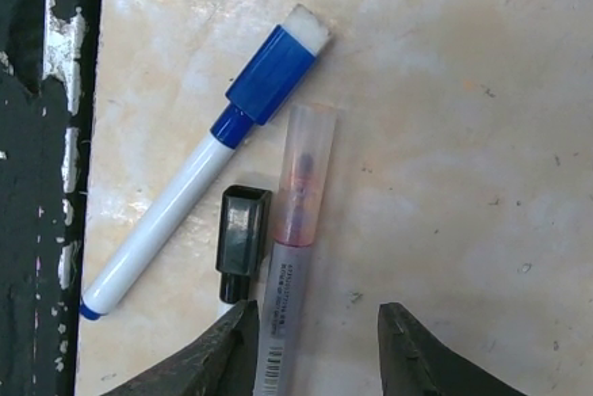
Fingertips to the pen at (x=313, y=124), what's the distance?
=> around 51 mm
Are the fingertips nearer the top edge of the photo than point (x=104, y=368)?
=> yes
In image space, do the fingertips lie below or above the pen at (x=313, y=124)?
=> below
